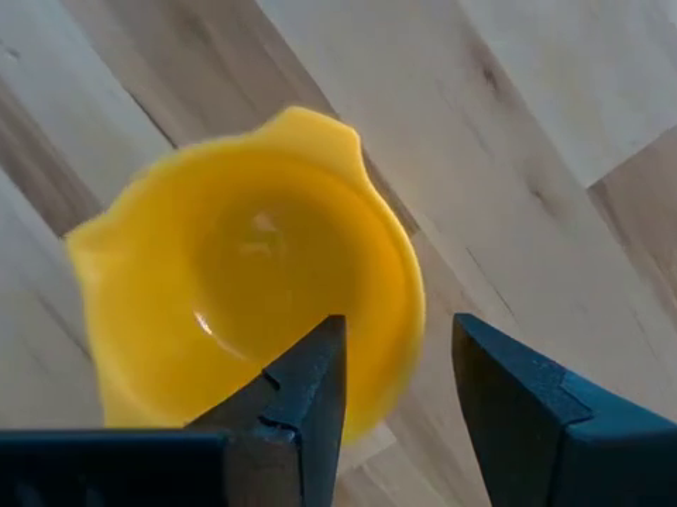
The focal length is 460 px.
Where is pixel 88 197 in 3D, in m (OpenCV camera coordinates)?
(-0.074, -0.016, 0.138)

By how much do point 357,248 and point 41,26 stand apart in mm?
109

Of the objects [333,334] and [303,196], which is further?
[303,196]

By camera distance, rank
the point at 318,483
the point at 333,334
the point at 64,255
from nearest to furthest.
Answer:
the point at 318,483
the point at 333,334
the point at 64,255

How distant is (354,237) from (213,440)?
3.64 inches

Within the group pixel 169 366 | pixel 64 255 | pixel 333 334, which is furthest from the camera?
pixel 64 255

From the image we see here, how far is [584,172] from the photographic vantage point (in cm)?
12.7

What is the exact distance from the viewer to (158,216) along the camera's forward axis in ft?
0.359

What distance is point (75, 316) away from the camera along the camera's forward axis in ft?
0.469

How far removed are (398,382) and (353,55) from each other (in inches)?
3.48

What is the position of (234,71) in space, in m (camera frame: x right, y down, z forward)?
(-0.029, -0.051, 0.130)

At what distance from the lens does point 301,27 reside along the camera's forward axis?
0.127 meters

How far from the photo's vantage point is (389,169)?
0.131 meters

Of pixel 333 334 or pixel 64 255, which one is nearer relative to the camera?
pixel 333 334

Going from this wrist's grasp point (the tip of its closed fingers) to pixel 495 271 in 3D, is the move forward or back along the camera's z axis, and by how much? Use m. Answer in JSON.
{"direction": "forward", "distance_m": 0.024}

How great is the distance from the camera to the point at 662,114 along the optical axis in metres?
0.124

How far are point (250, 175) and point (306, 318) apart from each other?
0.047 m

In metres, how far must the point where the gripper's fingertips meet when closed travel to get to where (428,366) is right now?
0.036

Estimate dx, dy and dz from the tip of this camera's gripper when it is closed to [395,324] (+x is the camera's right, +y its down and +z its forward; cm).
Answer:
(-0.1, -0.1, 0.6)

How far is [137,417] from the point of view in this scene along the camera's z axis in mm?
103

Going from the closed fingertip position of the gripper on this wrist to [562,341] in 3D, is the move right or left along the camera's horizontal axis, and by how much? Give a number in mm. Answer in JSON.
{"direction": "right", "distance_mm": 52}

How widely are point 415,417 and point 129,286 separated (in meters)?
0.091

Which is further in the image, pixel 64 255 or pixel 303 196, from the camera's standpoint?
pixel 64 255

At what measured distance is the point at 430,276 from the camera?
0.440 ft

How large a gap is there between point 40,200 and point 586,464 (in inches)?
5.96

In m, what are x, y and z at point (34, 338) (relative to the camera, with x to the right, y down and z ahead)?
(-0.094, 0.026, 0.145)

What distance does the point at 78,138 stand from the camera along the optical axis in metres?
0.135
